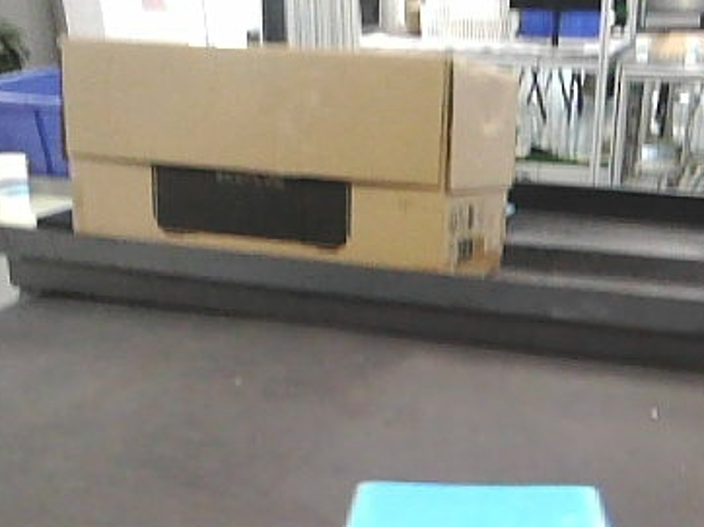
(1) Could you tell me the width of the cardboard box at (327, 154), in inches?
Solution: 8.3 inches wide.
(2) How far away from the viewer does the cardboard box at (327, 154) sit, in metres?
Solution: The depth is 1.008 metres.
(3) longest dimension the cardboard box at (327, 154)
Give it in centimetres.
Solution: Best guess, 49.9 centimetres.
